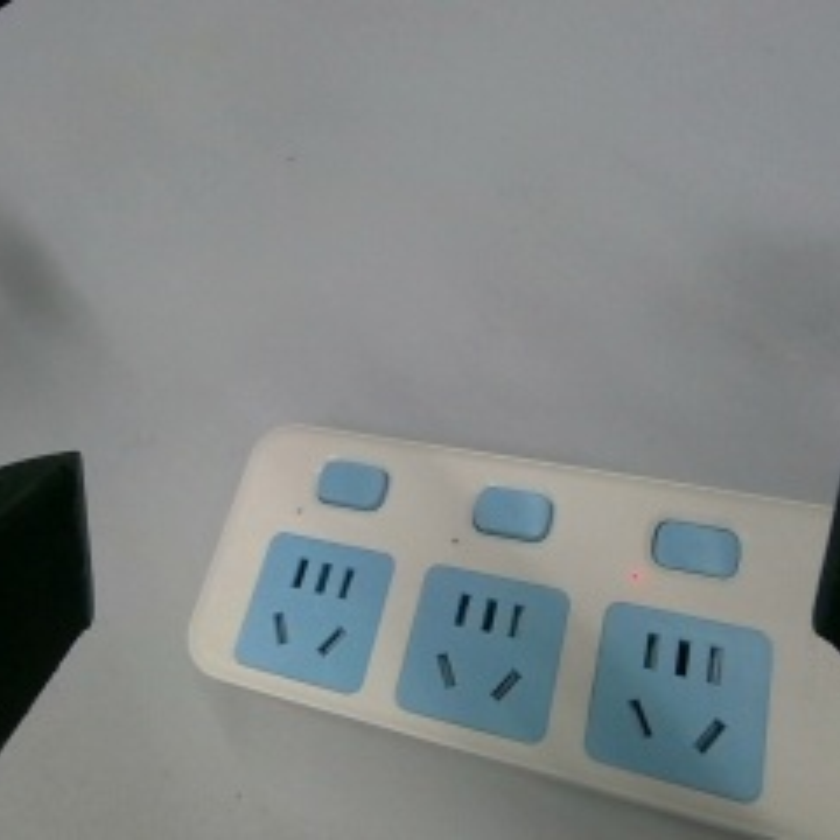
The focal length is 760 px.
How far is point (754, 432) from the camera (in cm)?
20.9
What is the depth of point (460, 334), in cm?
24.7
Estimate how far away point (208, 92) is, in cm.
33.8
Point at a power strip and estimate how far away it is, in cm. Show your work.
Pixel: (530, 610)
Edges: (565, 777), (615, 477)
Size in pixels = sqrt((615 - 565)**2 + (777 - 477)**2) = 304 px
True size ~ 6.8 cm
Distance = focal length * true size / size in pixels = 760 * 6.8 / 304 = 17.0 cm
